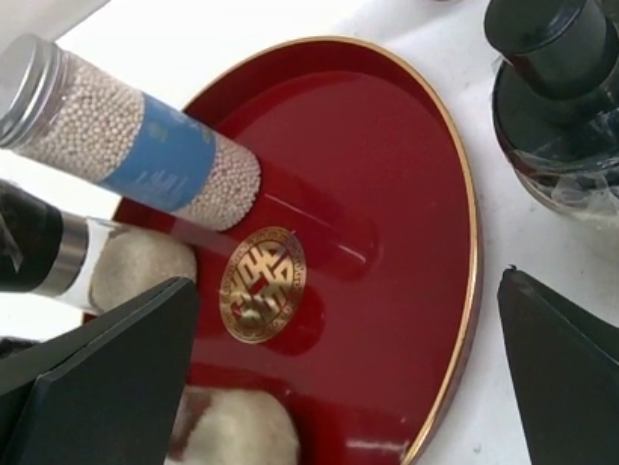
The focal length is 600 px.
how far away is point column 33, row 287 from the camera in this shot
Tell me briefly.
Roughly 13.2 in from the viewpoint.
Which one is farther, camera-wise: point column 399, row 347 or point column 95, row 264? Answer in a sentence.
Point column 95, row 264 is further.
what's the real distance point column 551, row 230 to point column 33, row 287
Tell me briefly.
approx 10.6 in
I'm checking: point column 423, row 248 further than 22 in from the camera? Write 1 for yes and 0 for no.
0
Point column 203, row 206 is how far from the camera? Tell me briefly.
About 14.4 in.
From the camera, how far is point column 551, row 230? Tell me briefly.
Approximately 9.9 in.
